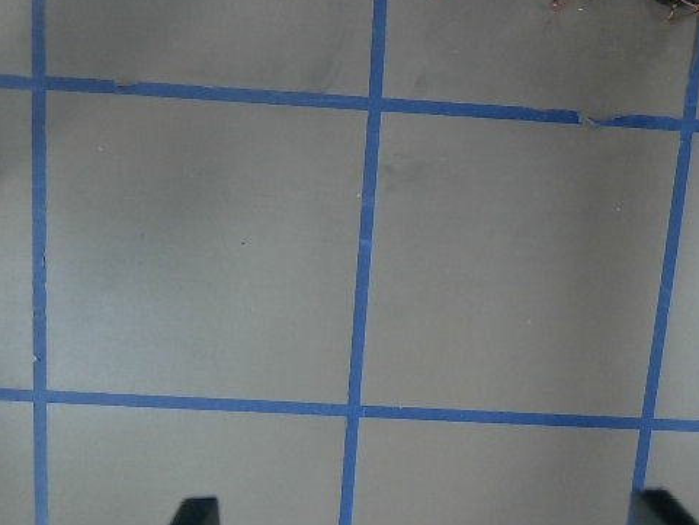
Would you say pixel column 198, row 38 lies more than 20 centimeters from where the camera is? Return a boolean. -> True
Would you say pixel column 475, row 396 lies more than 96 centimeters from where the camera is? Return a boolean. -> False
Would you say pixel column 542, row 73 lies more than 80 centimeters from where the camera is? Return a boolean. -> False
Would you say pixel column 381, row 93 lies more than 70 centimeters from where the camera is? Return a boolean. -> False
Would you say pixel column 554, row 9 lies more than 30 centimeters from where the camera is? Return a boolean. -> True
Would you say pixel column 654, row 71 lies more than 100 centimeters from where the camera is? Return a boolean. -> False
